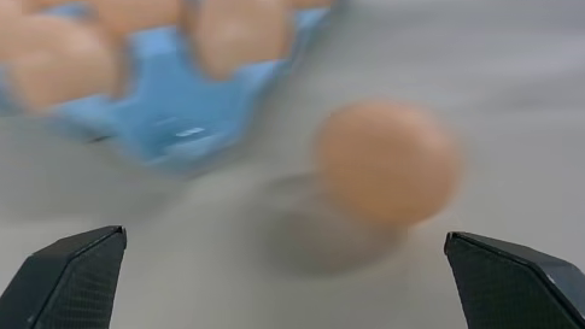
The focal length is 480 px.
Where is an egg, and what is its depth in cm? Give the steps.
Position in the image: (388, 159)
Edge pixels: (316, 163), (461, 163)
Size in pixels = 461 - 316 = 145 px
Physical size ≈ 4.5 cm
Distance from the camera = focal length * physical size / size in pixels = 480 * 4.5 / 145 = 14.9 cm
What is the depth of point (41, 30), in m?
0.17
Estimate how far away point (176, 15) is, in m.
0.19
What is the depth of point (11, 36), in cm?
17.0
